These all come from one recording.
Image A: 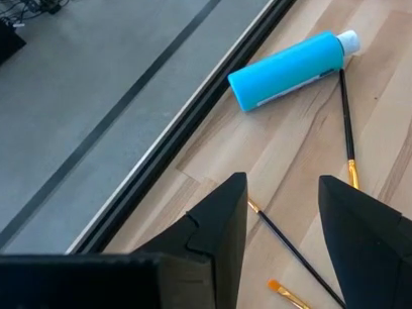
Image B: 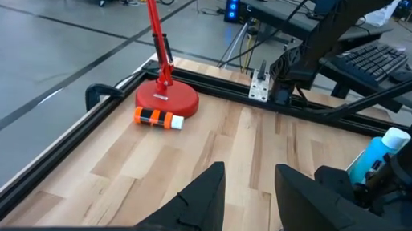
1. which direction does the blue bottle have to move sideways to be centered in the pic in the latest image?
Left.
